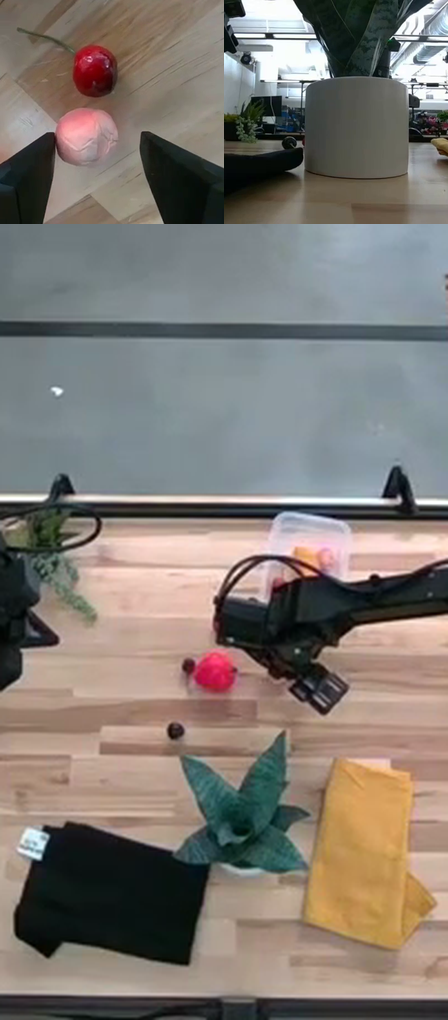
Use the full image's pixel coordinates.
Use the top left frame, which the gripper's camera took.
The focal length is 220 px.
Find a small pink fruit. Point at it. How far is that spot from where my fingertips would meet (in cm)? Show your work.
Where the fingertips would meet: pixel (101, 140), depth ≈ 10.9 cm
Small pink fruit: pixel (86, 136), depth ≈ 9.0 cm
Forward = object depth - fingertip depth = 9.0 - 10.9 = -1.9 cm
Right of the fingertips ≈ -0.8 cm
Down from the fingertips ≈ -0.5 cm
Distance = √(forward² + right² + down²) = √((-1.9)² + (-0.8)² + (-0.5)²) = 2.1 cm
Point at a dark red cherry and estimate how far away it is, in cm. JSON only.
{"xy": [95, 70], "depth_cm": 9.4}
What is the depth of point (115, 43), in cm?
10.8
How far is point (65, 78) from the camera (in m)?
0.116
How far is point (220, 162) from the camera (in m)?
0.125
